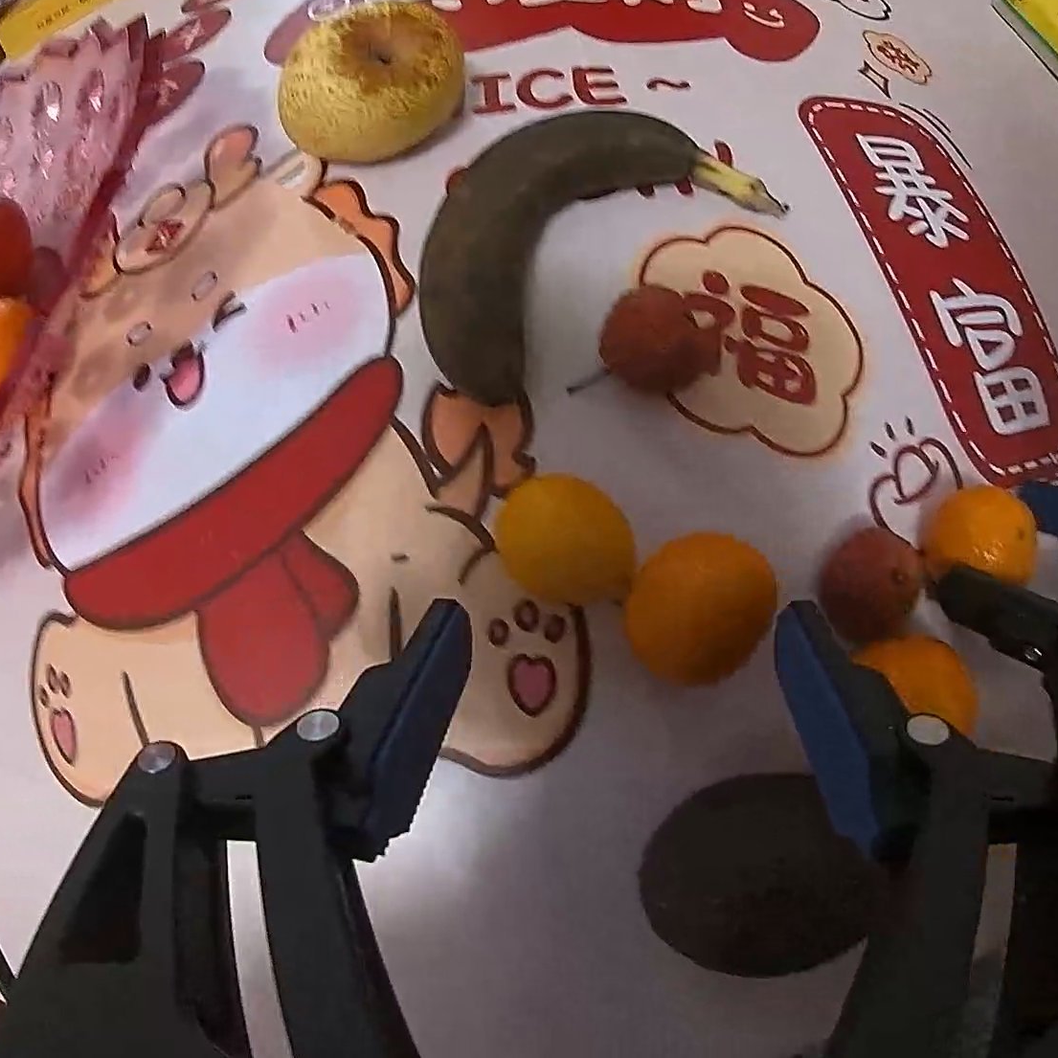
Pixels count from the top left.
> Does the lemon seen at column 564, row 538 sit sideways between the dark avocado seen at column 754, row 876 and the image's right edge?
No
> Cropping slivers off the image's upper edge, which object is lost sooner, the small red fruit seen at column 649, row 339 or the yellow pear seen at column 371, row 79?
The yellow pear
